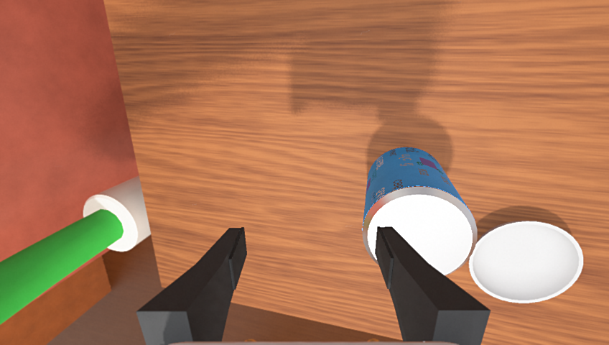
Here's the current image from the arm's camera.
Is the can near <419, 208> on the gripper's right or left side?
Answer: right
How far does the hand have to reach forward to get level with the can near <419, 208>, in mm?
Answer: 37 millimeters
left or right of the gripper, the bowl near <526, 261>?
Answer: right
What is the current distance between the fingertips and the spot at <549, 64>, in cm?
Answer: 24.6 centimeters
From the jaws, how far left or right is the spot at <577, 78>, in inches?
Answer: right by 8.6 inches
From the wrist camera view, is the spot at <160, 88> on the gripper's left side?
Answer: yes
